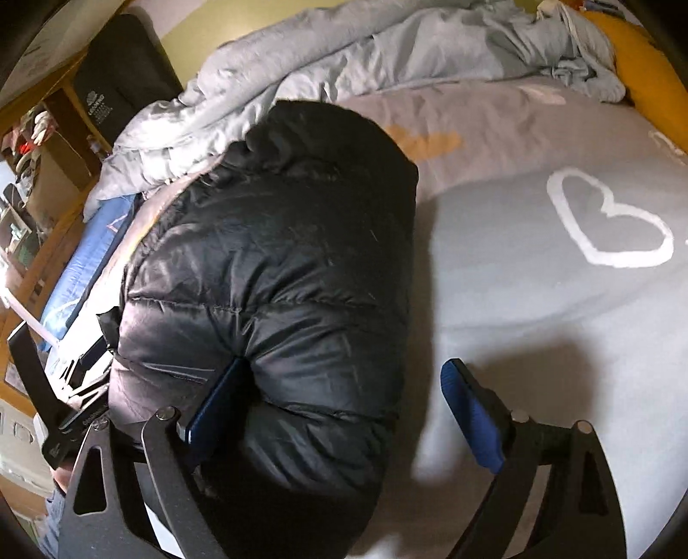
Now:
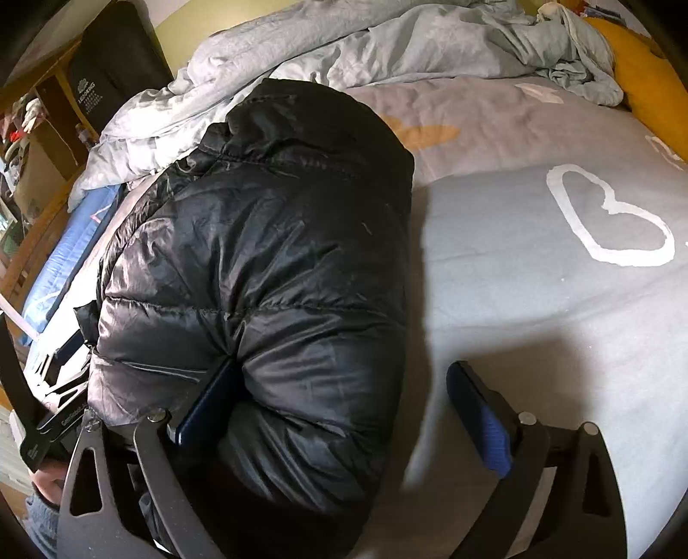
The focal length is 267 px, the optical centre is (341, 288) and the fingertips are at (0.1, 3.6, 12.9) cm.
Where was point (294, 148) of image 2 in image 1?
[306, 162]
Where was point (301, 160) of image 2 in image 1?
[313, 173]
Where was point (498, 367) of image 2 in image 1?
[497, 365]
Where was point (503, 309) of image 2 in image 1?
[503, 312]
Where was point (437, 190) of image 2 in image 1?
[444, 199]
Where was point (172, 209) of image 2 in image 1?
[196, 216]
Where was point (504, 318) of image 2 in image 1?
[504, 320]
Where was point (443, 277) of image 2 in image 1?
[448, 284]
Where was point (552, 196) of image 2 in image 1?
[552, 202]
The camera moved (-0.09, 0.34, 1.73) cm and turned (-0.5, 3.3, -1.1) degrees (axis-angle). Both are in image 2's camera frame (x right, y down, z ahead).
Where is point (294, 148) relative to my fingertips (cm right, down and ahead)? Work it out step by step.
In image 1: (306, 162)
Lens distortion: too large to triangulate
Estimated depth ≈ 11.0 cm
Right of the camera ≈ -2.2 cm
Down from the camera ≈ -6.5 cm
From the fingertips = (right, down, depth) - fingertips = (-2.2, -6.5, 11.0) - (0.1, 3.6, 12.9) = (-2.3, -10.1, -1.9) cm
Between the fingers? no
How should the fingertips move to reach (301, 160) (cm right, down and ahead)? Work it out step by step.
In image 1: (313, 173)
Lens distortion: too large to triangulate
Estimated depth ≈ 11.0 cm
Right of the camera ≈ -1.9 cm
Down from the camera ≈ -5.8 cm
From the fingertips = (right, down, depth) - fingertips = (-1.9, -5.8, 11.0) - (0.1, 3.6, 12.9) = (-2.0, -9.4, -1.9) cm
Between the fingers? no
